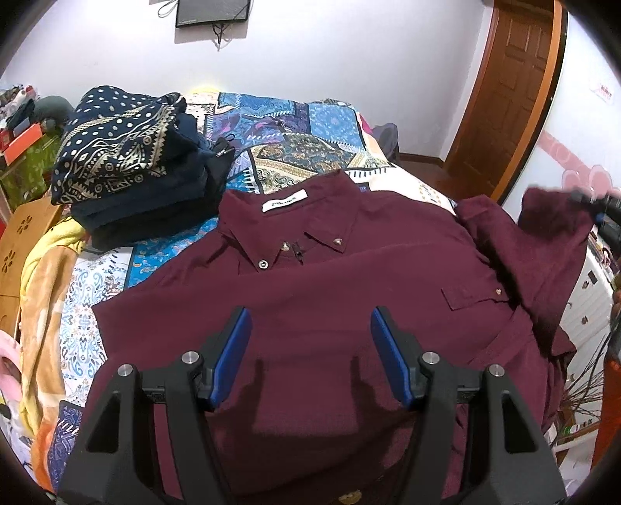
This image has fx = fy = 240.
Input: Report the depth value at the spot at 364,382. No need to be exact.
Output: About 153 millimeters from the camera.
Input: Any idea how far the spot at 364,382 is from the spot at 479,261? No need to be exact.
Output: That's roughly 194 millimeters.
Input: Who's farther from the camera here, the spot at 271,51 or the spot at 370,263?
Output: The spot at 271,51 sits farther back.
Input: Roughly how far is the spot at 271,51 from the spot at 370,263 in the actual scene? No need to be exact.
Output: I get 1454 millimeters.
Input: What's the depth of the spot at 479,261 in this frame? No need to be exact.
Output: Depth: 229 millimeters.
